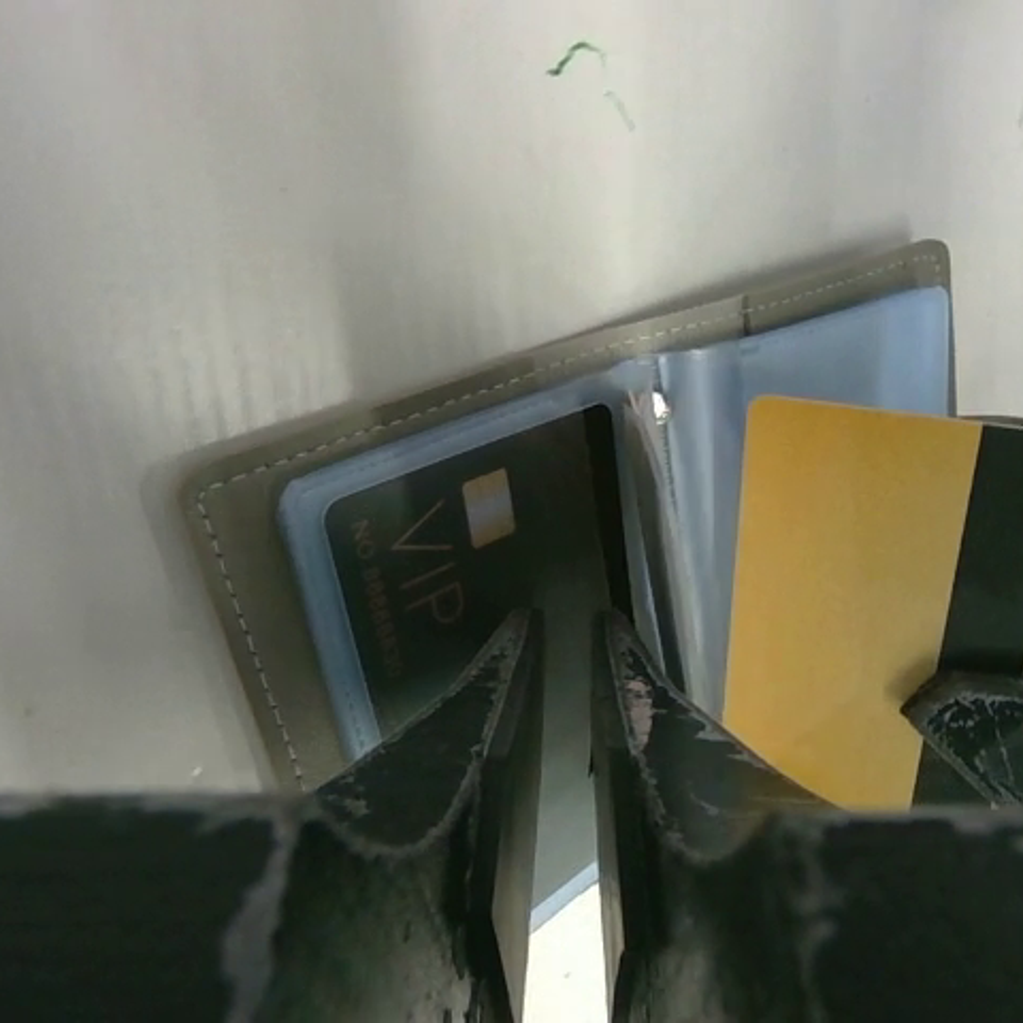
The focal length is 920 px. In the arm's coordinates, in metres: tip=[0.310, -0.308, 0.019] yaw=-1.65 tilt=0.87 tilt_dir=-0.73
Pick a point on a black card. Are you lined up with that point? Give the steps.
Black card: pixel (425, 576)
Where the gripper would land if lowered straight down: (526, 611)
Error right in the picture ≈ -0.020 m
Error up in the picture ≈ 0.010 m
Picture right, in the arm's axes = (cos(yaw), sin(yaw)) = (cos(-1.65), sin(-1.65)) = (-0.079, -0.997)
Picture up, in the arm's axes = (-sin(yaw), cos(yaw)) = (0.997, -0.079)
Move = error right × picture right + error up × picture up = -0.020 × (-0.079, -0.997) + 0.010 × (0.997, -0.079) = (0.012, 0.019) m
Goal = tip + move = (0.310, -0.308) + (0.012, 0.019) = (0.322, -0.289) m
Distance to move = √(0.012² + 0.019²) = 0.022 m
Lined up (within 0.02 m)? 0.022 ≥ 0.02, so no
